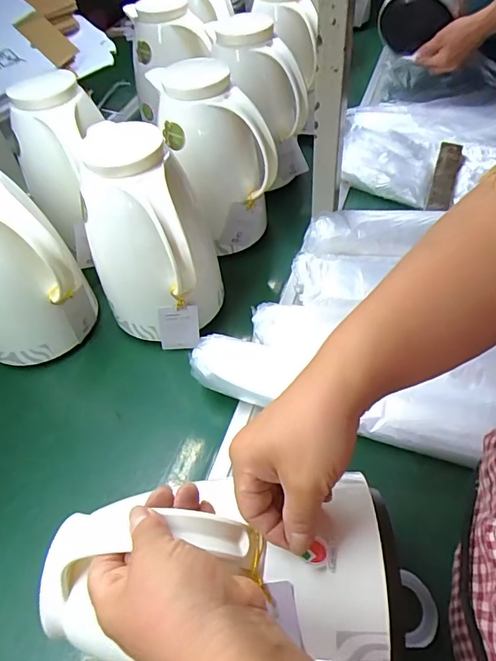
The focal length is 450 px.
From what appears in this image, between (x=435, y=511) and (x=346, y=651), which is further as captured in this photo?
(x=435, y=511)

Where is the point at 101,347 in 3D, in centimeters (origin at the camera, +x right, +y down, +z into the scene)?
(-20.8, 2.4, 64.3)

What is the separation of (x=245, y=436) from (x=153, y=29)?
77.9cm

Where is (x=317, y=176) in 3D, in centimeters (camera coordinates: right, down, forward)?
(9.3, -20.6, 60.4)

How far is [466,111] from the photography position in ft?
3.07

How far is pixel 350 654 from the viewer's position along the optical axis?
10.77 inches

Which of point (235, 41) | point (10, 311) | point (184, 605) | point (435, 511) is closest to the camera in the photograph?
point (184, 605)

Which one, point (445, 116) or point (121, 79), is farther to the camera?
point (121, 79)

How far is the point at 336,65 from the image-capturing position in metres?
0.48

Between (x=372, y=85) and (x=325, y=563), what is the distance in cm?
107.2

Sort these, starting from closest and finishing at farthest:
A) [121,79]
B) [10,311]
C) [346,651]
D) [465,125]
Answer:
[346,651] < [10,311] < [465,125] < [121,79]

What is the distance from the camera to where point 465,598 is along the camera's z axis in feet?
1.02

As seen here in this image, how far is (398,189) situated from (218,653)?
74.2 cm

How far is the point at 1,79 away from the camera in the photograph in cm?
88.4

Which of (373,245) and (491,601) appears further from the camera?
(373,245)

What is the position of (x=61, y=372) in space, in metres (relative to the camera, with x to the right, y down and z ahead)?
(-0.258, 0.059, 0.625)

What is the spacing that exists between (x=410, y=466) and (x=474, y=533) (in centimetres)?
16.1

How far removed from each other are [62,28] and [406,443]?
112.2cm

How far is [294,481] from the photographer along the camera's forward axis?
25.9 cm

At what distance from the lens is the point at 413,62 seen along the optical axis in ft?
3.21

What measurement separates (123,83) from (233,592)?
128.8 centimetres

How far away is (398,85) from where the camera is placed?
1.03m

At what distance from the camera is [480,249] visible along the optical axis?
0.28 meters
